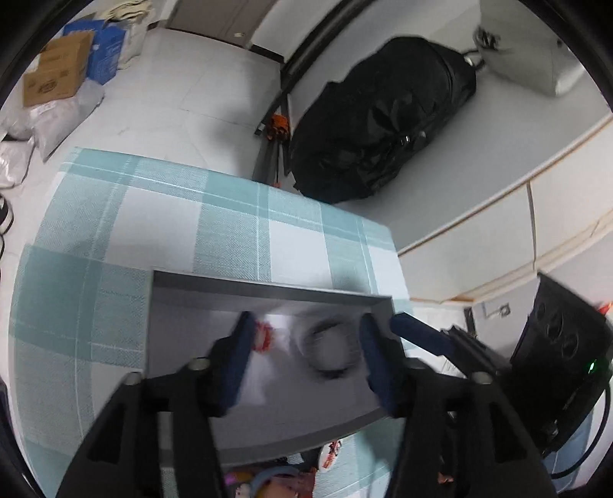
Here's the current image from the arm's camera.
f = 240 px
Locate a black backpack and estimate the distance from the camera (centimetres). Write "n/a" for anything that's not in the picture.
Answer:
(384,126), 33.5 cm
